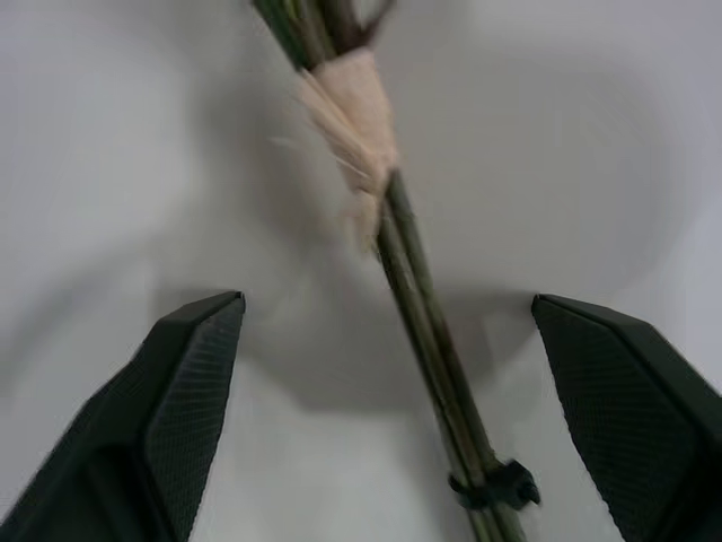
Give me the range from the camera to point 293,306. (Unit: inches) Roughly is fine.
About 4 in
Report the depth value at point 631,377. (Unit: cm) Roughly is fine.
About 7 cm
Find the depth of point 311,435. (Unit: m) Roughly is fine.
About 0.11 m
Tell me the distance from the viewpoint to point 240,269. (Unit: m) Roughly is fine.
About 0.10 m
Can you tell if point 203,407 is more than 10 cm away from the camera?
No
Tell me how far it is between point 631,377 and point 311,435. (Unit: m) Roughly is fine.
About 0.07 m
